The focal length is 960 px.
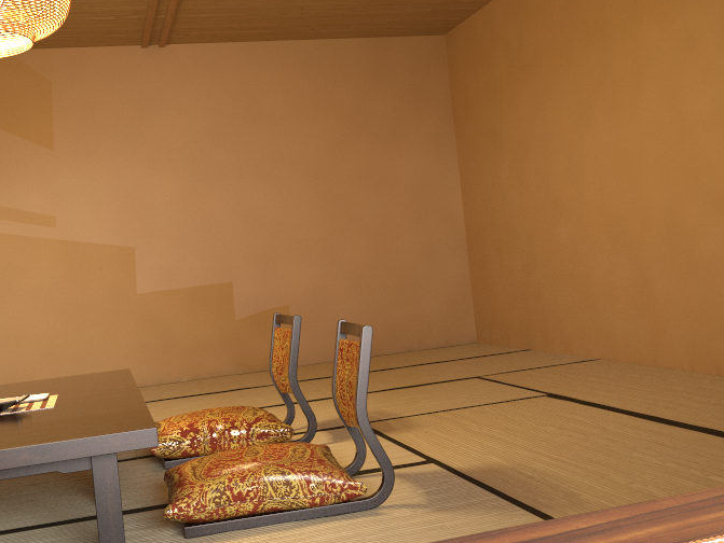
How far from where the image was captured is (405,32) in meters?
7.47

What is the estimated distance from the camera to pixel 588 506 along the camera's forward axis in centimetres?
264

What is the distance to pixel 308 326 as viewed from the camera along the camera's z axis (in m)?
7.33

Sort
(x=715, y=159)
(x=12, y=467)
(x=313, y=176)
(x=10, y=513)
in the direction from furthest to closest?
(x=313, y=176)
(x=715, y=159)
(x=10, y=513)
(x=12, y=467)

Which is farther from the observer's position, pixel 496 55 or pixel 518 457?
pixel 496 55

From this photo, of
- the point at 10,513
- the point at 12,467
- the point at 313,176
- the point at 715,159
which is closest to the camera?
the point at 12,467

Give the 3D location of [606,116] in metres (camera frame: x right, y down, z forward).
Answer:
(1.40, -0.89, 5.45)

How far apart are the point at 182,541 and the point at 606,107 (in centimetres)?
373

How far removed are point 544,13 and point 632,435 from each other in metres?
3.38

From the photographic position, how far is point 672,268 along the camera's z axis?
197 inches

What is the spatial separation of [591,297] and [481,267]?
1685 mm

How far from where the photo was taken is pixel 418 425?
4.21m

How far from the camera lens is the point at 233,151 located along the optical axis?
7.20m

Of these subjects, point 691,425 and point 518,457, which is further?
point 691,425

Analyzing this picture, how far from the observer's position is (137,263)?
7.00 metres

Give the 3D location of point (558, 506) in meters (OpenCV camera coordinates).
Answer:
(0.55, 0.66, 2.68)

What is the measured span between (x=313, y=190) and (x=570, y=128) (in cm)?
224

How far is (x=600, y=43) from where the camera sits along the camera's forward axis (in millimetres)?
5435

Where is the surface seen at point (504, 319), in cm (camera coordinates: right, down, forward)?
(106, 36, 714)

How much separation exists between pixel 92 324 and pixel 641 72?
13.6 feet

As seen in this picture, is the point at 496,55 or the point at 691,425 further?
the point at 496,55

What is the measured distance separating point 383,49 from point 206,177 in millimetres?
1748

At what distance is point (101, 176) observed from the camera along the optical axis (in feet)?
22.8
